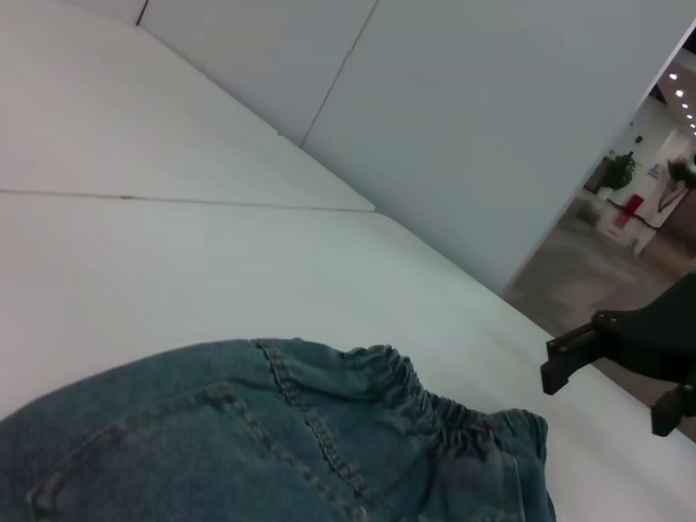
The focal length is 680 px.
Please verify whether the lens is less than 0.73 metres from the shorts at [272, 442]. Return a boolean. True
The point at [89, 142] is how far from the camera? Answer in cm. Roughly 62.6 centimetres.
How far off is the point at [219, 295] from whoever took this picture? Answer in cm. 49.6 centimetres.
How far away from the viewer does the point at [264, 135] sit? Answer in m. The depth is 0.994 metres.
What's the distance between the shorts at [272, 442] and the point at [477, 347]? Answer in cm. My estimate is 38.3 centimetres.
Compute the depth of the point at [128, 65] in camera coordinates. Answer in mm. I'd say 941 millimetres.
